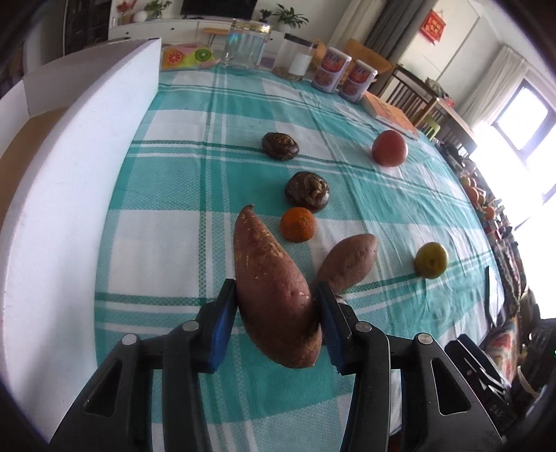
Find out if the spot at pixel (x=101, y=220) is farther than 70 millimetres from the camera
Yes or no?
yes
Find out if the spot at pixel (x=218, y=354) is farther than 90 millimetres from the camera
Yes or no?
no
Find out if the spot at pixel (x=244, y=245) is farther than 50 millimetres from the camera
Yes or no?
yes
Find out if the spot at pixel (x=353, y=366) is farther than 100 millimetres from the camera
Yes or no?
no
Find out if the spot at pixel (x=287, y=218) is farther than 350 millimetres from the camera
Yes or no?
no
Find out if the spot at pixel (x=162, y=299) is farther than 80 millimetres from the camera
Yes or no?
yes
